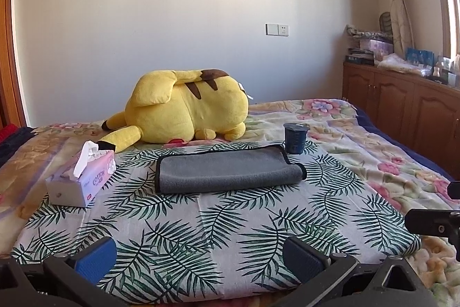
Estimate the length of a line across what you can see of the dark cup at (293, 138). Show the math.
Physical size ≈ 5.5 cm
Edges: (284, 138), (306, 138)
Apparent size = 306 − 284 = 22 px
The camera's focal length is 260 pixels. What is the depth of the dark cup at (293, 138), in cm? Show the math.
Distance = focal length × physical size / apparent size = 260 × 5.5 / 22 = 65.0 cm
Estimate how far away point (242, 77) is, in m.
1.73
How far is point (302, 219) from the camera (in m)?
0.40
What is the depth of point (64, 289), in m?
0.07
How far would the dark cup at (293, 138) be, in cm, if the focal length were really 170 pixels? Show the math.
Distance = focal length × physical size / apparent size = 170 × 5.5 / 22 = 42.5 cm
